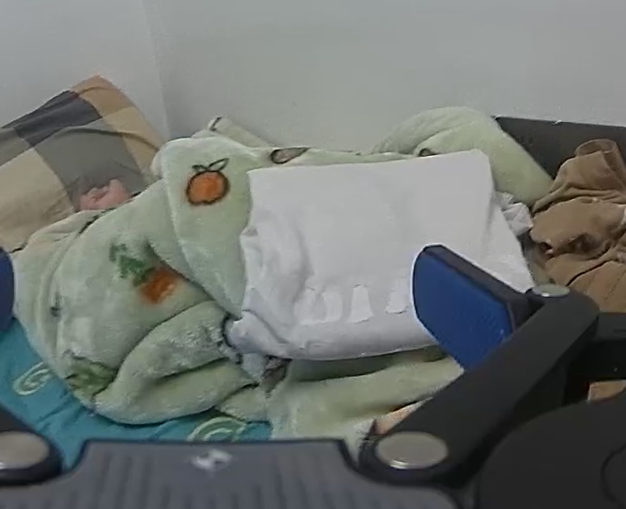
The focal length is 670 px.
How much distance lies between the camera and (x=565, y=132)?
0.63m

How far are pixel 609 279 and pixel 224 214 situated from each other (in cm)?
36.8

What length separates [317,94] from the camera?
1.00m

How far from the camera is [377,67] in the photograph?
0.86 meters

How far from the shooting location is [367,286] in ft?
1.63

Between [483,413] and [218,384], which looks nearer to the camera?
[483,413]

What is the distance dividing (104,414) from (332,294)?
1.203 ft

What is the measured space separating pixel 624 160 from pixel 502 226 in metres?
0.17

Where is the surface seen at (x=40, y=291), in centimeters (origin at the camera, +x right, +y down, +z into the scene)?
(-34.9, 5.8, 84.4)

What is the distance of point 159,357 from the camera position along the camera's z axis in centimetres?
71.8

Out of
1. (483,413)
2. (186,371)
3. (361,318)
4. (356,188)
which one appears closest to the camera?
(483,413)

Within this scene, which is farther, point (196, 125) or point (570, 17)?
point (196, 125)

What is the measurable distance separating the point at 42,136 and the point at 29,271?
0.50 m

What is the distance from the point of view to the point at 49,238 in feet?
3.24

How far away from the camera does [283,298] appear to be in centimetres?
49.8

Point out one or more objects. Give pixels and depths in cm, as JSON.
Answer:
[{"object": "white garment", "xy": [374, 249], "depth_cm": 51.7}, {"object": "green blanket", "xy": [131, 304], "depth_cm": 72.0}, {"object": "bed", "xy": [21, 382], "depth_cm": 90.2}]

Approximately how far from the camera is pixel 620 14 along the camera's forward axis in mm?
539

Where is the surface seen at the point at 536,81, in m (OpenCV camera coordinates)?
(0.231, -0.165, 0.654)
